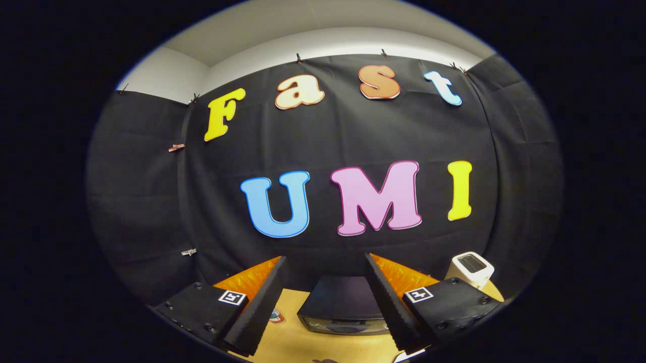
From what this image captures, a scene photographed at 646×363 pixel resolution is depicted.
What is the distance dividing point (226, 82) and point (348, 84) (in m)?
0.81

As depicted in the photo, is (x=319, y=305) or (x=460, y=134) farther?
(x=460, y=134)

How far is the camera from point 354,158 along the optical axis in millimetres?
627

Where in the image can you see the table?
[303, 348]

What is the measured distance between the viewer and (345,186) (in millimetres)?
624

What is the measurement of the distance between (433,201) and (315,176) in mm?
505

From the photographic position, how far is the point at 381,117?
0.62m

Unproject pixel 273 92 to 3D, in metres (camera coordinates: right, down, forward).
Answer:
(-0.271, -0.557, 0.669)

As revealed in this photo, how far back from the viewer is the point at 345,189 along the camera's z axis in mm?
624

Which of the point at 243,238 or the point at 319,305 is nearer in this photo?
the point at 319,305

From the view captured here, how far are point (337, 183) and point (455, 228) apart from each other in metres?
0.60

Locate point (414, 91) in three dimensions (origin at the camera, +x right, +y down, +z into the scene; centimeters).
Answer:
(43.1, -55.5, 60.0)

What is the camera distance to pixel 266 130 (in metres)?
0.67

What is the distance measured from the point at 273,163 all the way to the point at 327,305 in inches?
24.77

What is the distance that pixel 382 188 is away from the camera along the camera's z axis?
61.1 centimetres

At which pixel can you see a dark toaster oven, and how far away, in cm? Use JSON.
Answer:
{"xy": [343, 307], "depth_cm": 34.3}

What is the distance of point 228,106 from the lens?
2.262 ft

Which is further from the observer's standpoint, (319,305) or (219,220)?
(219,220)

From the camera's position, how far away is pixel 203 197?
0.70 meters

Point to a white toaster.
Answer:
(472, 269)
